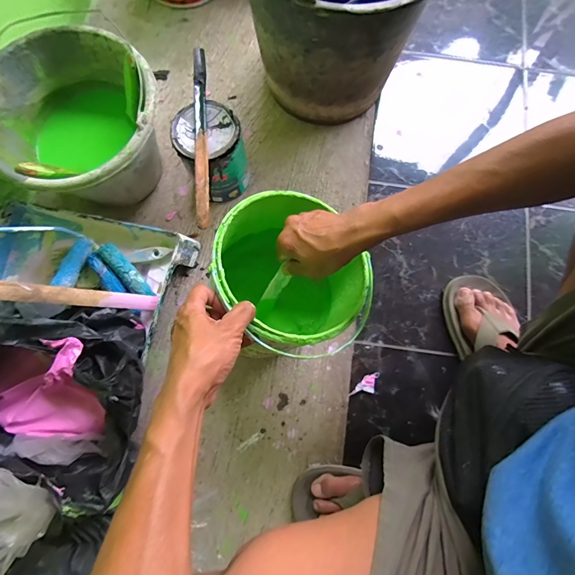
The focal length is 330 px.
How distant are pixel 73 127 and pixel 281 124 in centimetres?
37.2

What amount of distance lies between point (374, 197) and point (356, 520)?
1.675 ft

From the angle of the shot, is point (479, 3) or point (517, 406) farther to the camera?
point (479, 3)

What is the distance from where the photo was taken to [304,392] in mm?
545

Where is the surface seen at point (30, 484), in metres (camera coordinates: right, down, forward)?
(-0.277, 0.213, 0.356)

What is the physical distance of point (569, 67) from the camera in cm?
70.2

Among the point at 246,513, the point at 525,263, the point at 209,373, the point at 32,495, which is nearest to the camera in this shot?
the point at 209,373

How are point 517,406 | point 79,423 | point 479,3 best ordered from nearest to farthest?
point 517,406 < point 79,423 < point 479,3

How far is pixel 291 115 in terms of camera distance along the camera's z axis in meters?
0.647

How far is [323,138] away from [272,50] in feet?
0.574

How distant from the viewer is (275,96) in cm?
65.8

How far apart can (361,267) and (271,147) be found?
36.3cm

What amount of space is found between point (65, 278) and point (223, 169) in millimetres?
299

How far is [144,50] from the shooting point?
0.698 m

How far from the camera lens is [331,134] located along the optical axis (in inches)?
25.46

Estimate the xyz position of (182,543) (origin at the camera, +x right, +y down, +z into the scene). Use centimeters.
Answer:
(-6.1, 14.8, 19.1)

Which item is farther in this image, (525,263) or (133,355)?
(525,263)

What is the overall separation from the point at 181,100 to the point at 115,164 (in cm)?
30.0

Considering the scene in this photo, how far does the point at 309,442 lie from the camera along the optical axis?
529 mm

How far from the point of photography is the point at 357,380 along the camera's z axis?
1.802 feet

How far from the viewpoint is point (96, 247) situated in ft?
1.780

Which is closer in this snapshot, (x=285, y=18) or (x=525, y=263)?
(x=285, y=18)

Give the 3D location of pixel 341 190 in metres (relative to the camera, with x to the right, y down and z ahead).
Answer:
(0.102, -0.184, 0.625)
